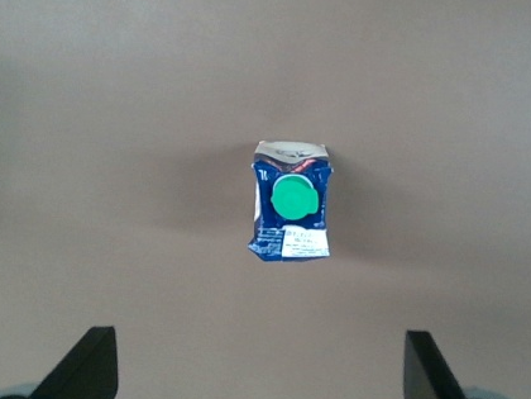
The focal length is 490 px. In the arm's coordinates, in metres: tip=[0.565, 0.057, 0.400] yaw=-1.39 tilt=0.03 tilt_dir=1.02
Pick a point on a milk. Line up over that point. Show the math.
Milk: pixel (292, 219)
Where the gripper would land: (286, 217)
Error right in the picture ≈ 0.005 m
Error up in the picture ≈ -0.002 m
Picture right, in the arm's axes = (cos(yaw), sin(yaw)) = (cos(-1.39), sin(-1.39)) = (0.180, -0.984)
Picture up, in the arm's axes = (-sin(yaw), cos(yaw)) = (0.984, 0.180)
Move = error right * picture right + error up * picture up = 0.005 * (0.180, -0.984) + (-0.002) * (0.984, 0.180) = (-0.001, -0.005) m
Target = tip + move = (0.565, 0.057) + (-0.001, -0.005) = (0.564, 0.052) m
Distance to move = sqrt((-0.001)^2 + (-0.005)^2) = 0.005 m
Lined up before the move (within 0.02 m)? 0.005 < 0.02, so yes
